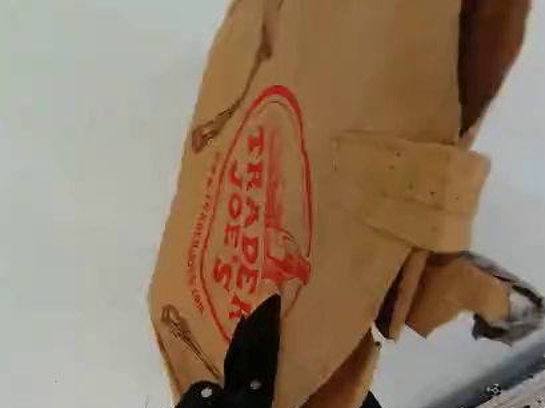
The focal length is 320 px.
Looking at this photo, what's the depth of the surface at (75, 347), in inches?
~18.5 inches

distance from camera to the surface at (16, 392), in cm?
~48.7 centimeters

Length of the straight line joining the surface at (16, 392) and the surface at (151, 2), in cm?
~61.5 centimeters

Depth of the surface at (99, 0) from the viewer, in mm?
~376 millimeters

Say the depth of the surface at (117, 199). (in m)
~0.422 meters

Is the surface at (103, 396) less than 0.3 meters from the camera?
No

